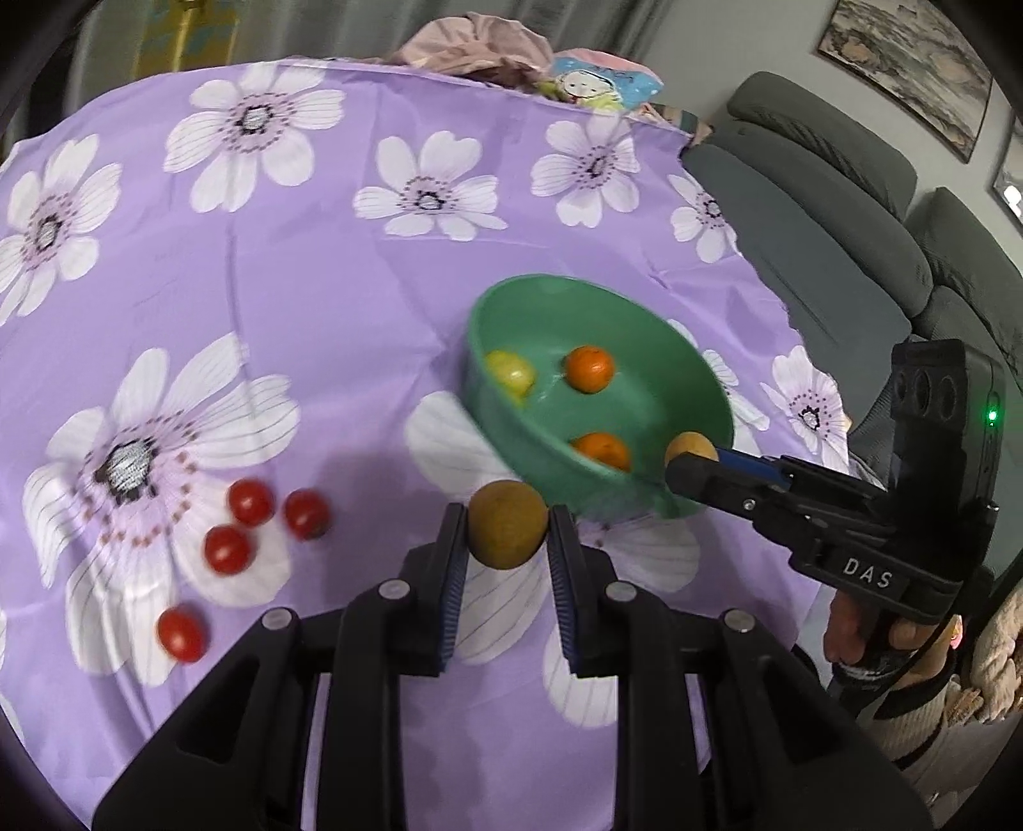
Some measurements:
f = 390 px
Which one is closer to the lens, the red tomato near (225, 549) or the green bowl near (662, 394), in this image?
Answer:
The red tomato
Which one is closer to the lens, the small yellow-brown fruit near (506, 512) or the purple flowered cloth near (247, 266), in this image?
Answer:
The small yellow-brown fruit
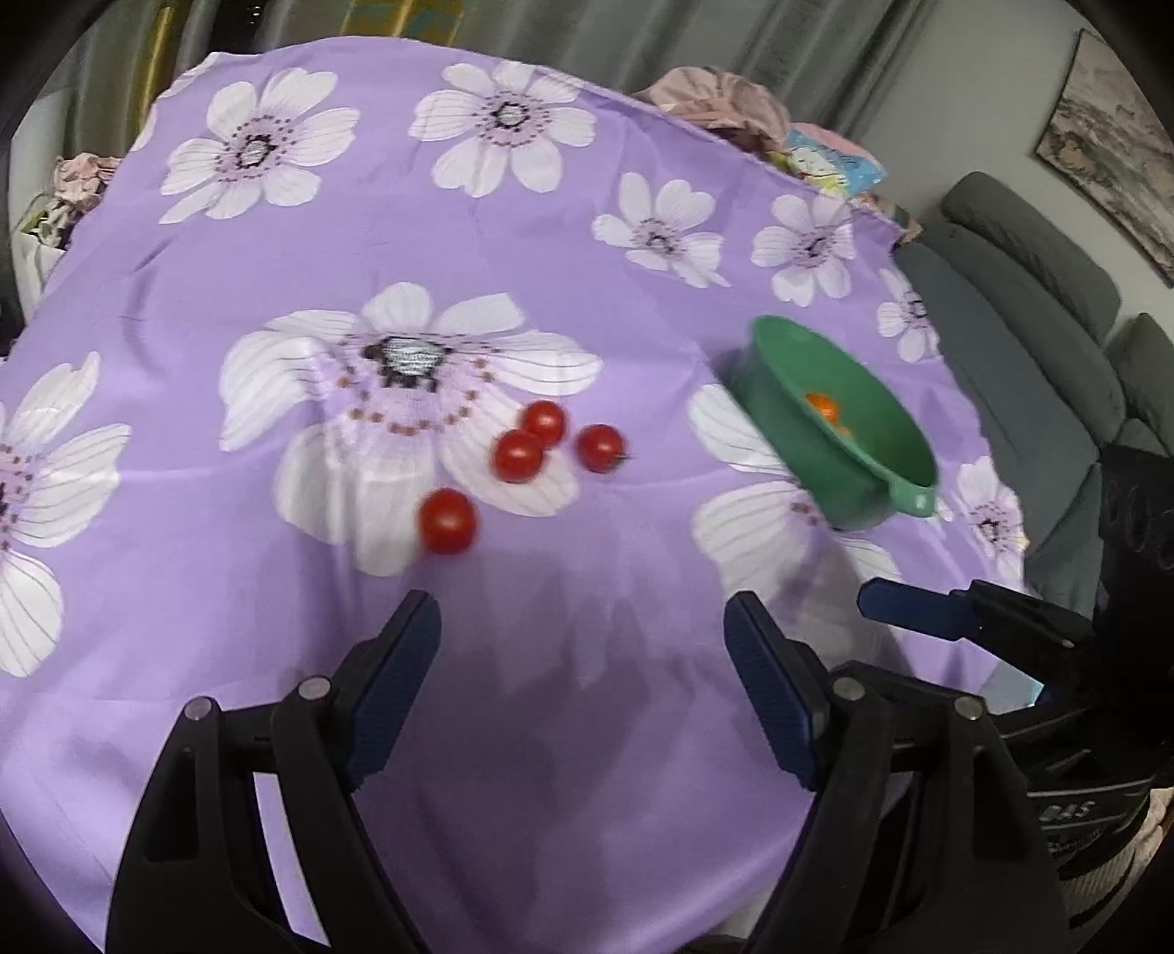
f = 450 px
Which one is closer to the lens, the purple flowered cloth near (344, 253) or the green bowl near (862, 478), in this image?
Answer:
The green bowl
